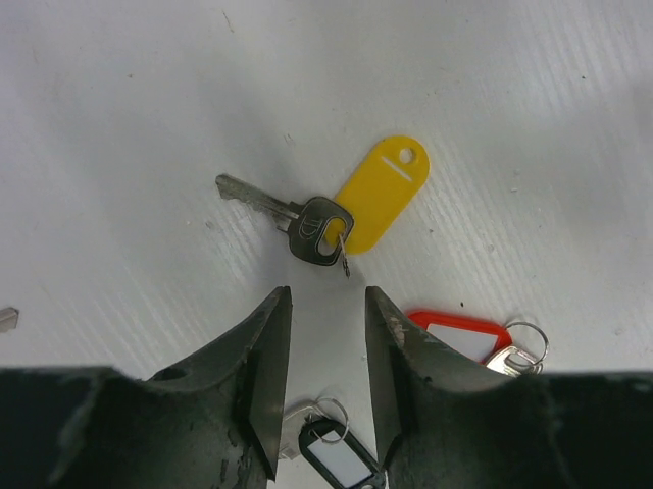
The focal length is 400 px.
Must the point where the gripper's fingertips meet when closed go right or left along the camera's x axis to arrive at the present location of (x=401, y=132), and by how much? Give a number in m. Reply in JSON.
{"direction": "right", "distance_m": 0.027}

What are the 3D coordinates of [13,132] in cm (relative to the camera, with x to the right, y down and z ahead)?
(-11.3, -3.9, 13.9)

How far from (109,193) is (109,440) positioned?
0.131 m

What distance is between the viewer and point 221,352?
0.087m

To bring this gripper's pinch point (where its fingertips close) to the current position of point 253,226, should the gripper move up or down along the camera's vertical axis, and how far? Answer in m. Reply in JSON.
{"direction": "up", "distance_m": 0.026}

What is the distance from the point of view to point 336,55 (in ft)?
0.449

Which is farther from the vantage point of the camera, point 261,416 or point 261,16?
point 261,16

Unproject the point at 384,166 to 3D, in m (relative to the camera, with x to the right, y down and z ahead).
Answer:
(0.019, -0.028, 0.144)

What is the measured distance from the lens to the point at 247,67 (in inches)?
5.40

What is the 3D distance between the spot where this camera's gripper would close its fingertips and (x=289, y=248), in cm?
2.3

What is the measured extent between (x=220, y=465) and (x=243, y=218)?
9.7cm

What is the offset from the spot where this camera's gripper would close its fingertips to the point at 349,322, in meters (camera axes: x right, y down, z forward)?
(0.009, 0.012, 0.009)

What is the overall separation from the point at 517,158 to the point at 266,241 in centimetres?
9.8

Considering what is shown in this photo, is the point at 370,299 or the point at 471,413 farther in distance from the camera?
the point at 370,299

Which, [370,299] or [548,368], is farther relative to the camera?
[548,368]

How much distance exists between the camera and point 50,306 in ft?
0.502

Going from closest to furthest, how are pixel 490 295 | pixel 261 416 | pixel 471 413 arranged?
1. pixel 471 413
2. pixel 261 416
3. pixel 490 295

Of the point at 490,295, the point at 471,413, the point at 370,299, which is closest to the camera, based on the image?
the point at 471,413

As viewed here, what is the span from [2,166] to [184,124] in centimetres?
6.8

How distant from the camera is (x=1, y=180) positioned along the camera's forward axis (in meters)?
0.143

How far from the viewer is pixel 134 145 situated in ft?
0.464

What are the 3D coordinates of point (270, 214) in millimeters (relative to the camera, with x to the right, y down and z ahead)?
(-23, -11, 148)

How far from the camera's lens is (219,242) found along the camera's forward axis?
15.0cm

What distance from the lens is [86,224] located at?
0.481 feet

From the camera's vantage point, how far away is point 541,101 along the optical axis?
142 millimetres

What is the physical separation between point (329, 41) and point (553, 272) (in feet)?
0.398

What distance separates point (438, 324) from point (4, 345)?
171 mm
